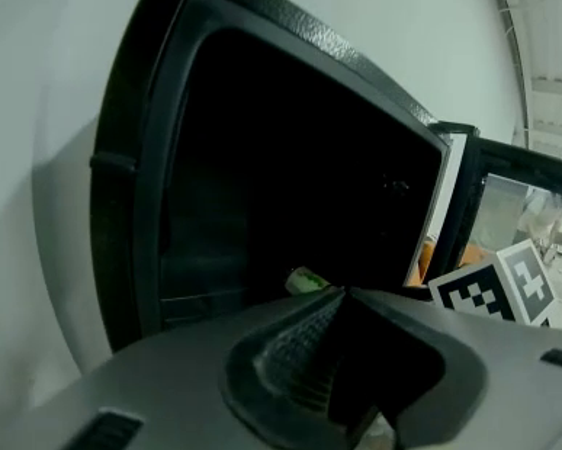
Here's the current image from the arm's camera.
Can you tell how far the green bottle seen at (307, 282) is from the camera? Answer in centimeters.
Looks like 42.3 cm.
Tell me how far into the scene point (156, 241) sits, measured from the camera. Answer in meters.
Estimated at 0.118 m.
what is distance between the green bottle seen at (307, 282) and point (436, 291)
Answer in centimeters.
Roughly 28.9 cm in a straight line.
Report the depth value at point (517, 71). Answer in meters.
It's 1.222 m away.
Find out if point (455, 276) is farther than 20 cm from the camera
no
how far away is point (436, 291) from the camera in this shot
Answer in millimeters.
Approximately 149 mm.
